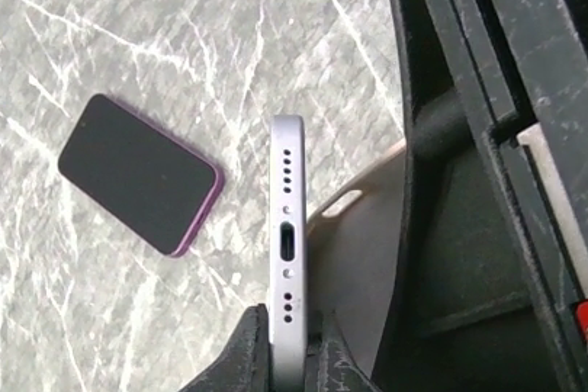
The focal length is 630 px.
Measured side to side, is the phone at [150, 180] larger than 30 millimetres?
Yes

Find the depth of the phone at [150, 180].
444 millimetres

